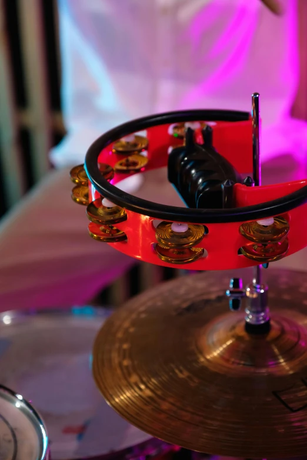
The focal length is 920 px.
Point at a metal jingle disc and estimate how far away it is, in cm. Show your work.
Pixel: (266, 231)
Edge pixels: (240, 232), (289, 228)
Size in pixels = √((289 − 240)² + (232 − 228)²) = 49 px
Actual size ≈ 4.8 cm
Depth = focal length × actual size / size in pixels = 920 × 4.8 / 49 = 90.1 cm
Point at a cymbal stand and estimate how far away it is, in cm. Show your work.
Pixel: (257, 286)
Edge pixels: (250, 332), (256, 93)
Size in pixels = √((256 − 250)² + (332 − 93)²) = 239 px
Actual size ≈ 28.2 cm
Depth = focal length × actual size / size in pixels = 920 × 28.2 / 239 = 108.6 cm
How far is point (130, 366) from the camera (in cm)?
110.2
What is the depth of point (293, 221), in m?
0.93
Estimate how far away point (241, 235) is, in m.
0.92
